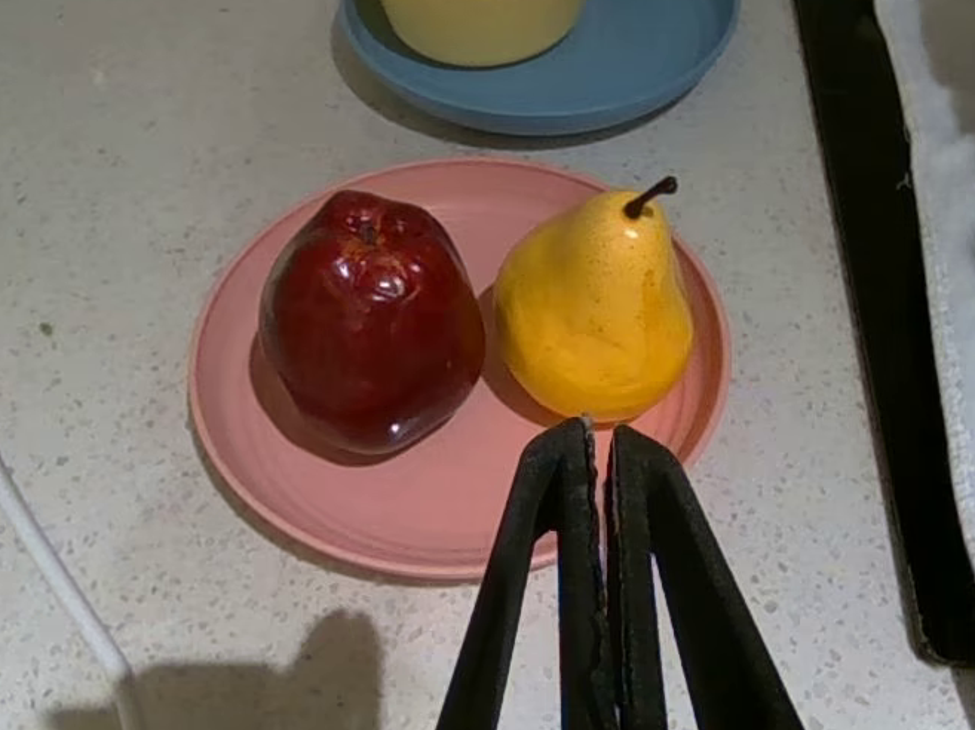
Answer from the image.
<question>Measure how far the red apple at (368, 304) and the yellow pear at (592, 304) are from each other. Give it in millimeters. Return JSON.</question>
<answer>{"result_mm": 72}</answer>
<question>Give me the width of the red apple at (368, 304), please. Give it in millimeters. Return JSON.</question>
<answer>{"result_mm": 67}</answer>
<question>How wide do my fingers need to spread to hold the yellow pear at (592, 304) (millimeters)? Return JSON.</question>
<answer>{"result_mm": 64}</answer>
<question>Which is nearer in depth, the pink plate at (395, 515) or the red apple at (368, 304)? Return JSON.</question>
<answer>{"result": "red apple"}</answer>
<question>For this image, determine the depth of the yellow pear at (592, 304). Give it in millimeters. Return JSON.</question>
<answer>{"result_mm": 309}</answer>
